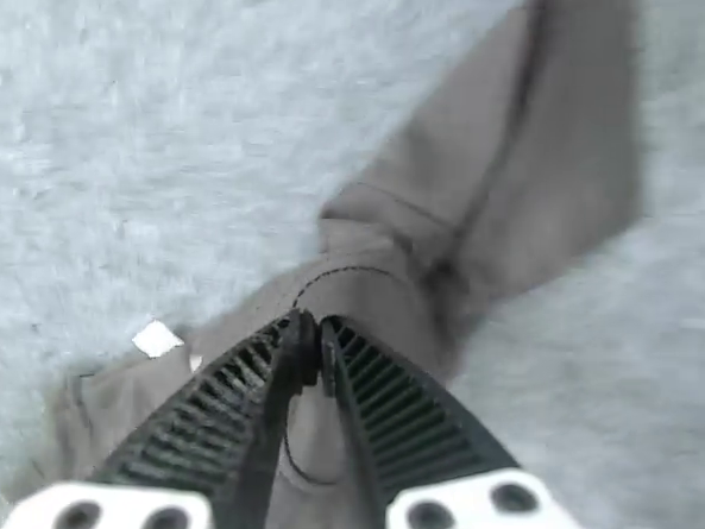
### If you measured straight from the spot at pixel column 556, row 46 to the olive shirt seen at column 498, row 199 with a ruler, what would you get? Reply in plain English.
Somewhere around 2.1 inches.

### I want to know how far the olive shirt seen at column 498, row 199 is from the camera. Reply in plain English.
The depth is 7.4 inches.

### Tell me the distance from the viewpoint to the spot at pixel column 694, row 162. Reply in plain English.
Estimated at 6.9 inches.

